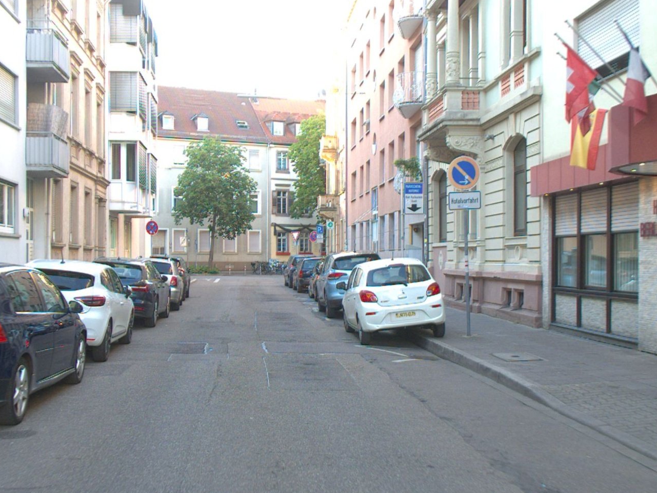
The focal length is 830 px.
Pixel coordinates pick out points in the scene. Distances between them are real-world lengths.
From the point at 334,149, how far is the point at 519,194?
34.5m

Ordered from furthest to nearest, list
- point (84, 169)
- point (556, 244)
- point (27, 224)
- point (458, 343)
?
1. point (84, 169)
2. point (27, 224)
3. point (556, 244)
4. point (458, 343)

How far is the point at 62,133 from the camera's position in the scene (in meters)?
23.2

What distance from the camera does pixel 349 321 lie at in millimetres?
18096

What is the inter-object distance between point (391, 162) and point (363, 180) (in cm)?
863

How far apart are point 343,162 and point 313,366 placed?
130ft

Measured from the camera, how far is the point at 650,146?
9.58m

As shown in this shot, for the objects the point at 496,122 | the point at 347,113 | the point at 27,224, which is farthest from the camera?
the point at 347,113

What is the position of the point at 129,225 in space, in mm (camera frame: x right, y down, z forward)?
(-10255, -1009, 42192)

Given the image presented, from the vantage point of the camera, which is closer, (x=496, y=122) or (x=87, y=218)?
(x=496, y=122)

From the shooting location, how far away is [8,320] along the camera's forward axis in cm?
753

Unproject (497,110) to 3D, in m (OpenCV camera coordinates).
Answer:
(3.88, -2.99, 19.37)

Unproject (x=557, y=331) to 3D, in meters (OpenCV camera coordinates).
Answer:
(4.35, 1.55, 16.00)

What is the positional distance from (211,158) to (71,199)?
42.8 metres

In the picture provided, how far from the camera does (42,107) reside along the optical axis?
24.3 metres

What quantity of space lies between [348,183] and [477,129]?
27241mm

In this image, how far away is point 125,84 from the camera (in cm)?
3573

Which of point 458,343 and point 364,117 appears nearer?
point 458,343

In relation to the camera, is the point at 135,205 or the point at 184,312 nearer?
the point at 184,312

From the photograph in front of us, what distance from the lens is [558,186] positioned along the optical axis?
1560cm

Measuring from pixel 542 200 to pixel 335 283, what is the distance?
253 inches

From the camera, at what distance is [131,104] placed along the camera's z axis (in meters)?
35.7

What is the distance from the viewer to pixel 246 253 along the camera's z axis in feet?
261
